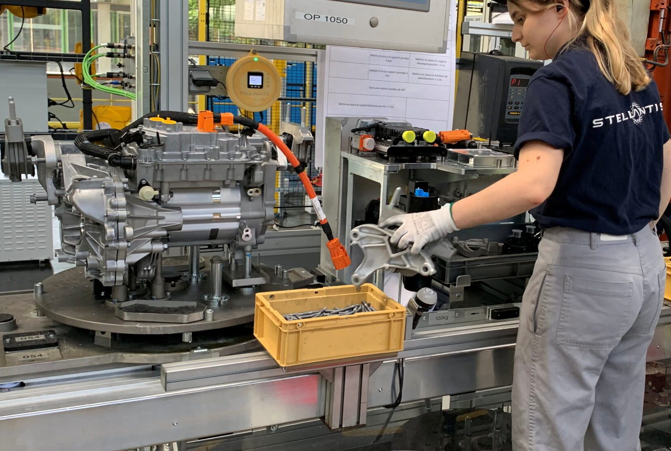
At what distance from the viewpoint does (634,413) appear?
208 centimetres

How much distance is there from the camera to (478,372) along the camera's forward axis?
218 cm

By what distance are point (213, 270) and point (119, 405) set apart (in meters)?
0.44

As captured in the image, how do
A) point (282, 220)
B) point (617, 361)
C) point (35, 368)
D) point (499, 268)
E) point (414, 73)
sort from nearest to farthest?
point (35, 368), point (617, 361), point (499, 268), point (414, 73), point (282, 220)

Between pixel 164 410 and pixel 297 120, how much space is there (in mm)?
3186

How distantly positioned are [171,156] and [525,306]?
0.96 metres

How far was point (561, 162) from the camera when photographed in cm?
172

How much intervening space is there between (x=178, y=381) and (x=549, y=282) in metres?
0.92

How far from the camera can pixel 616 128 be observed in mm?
1767

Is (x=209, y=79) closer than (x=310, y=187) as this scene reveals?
No

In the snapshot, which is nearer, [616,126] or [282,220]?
[616,126]

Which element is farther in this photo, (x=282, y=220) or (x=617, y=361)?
(x=282, y=220)

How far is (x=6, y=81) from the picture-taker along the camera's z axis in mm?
5504

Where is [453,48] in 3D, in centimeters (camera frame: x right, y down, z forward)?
(48, -72, 316)

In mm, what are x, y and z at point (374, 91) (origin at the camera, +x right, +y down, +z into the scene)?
(155, -524, 3068)

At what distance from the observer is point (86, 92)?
585 cm

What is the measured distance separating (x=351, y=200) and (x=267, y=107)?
19.3 inches

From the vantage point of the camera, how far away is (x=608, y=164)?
178 cm

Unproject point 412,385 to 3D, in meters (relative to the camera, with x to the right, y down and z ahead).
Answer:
(0.21, 0.44, 2.11)

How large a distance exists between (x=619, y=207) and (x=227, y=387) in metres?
1.03

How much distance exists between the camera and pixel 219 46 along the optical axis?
132 inches

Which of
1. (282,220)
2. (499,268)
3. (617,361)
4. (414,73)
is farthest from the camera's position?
(282,220)

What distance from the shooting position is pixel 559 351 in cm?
186
